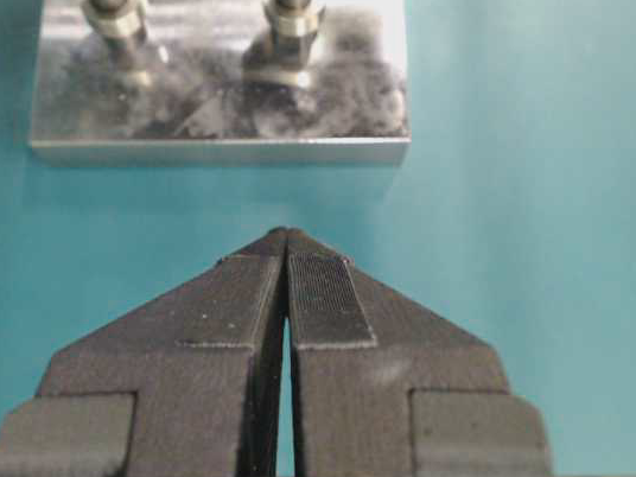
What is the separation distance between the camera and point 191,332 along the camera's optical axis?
0.302ft

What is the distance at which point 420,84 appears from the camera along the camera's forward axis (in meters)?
0.322

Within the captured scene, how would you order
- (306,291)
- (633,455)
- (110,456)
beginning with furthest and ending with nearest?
(633,455) > (306,291) > (110,456)

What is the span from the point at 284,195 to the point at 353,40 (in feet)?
0.225

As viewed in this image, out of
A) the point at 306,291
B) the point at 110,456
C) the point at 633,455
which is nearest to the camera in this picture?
the point at 110,456

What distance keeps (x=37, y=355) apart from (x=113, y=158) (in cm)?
8.2

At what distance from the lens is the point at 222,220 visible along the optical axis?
0.994 ft

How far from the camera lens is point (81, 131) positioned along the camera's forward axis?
29.1 centimetres

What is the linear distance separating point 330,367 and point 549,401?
223 mm

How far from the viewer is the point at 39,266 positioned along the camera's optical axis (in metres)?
0.297

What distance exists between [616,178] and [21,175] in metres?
0.244

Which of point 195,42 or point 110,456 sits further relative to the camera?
point 195,42

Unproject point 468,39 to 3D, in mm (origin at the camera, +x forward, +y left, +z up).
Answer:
(328, -65, 87)

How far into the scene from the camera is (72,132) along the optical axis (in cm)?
29.1

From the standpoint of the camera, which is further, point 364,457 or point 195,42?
point 195,42

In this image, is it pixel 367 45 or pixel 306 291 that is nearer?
pixel 306 291

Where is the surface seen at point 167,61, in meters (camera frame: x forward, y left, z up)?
(0.300, 0.060, 0.071)

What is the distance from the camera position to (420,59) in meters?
0.325

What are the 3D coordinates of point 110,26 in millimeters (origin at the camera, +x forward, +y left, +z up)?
(276, 77, 78)

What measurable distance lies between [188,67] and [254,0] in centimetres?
4.0

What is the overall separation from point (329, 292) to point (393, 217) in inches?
7.69

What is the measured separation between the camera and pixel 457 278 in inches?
11.70

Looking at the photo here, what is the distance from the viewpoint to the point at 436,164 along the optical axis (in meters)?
0.311
